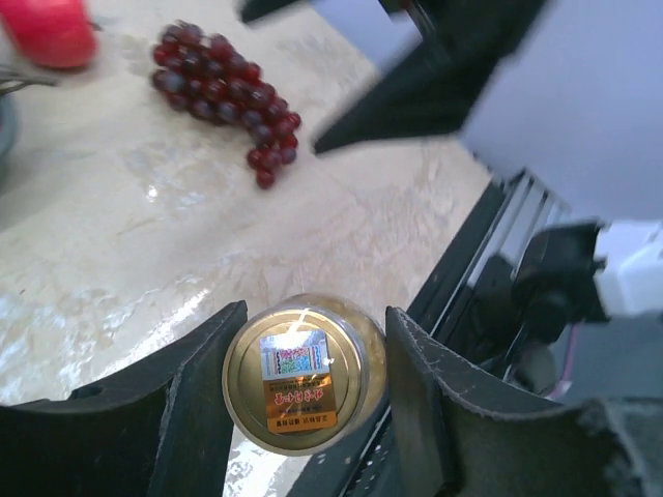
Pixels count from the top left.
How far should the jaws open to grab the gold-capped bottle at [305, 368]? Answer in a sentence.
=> For the gold-capped bottle at [305, 368], the width is 1.6 in.
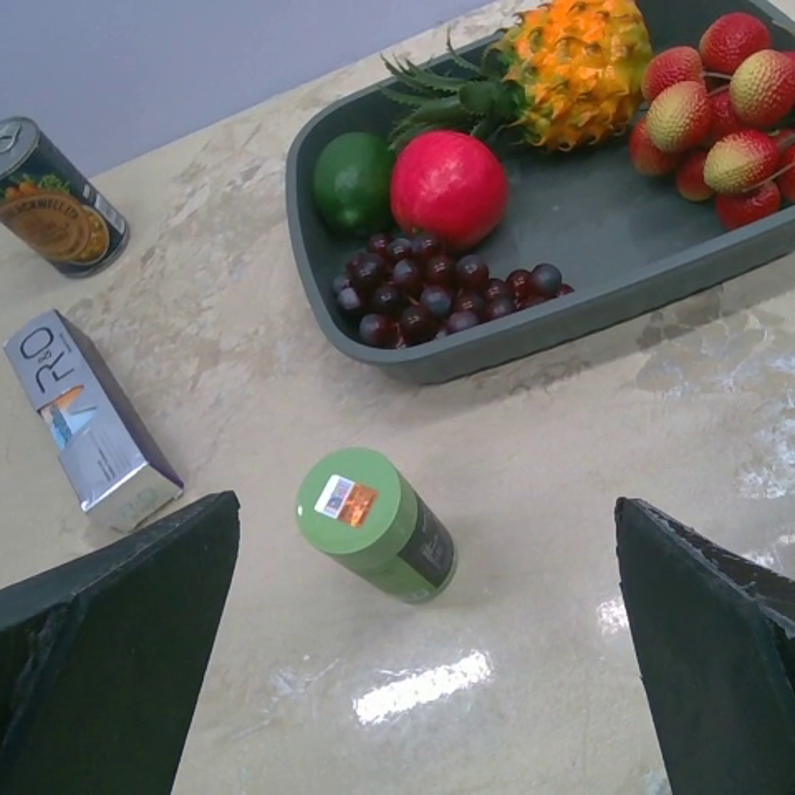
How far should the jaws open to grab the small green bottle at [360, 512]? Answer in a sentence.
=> For the small green bottle at [360, 512], the width is 1.7 in.
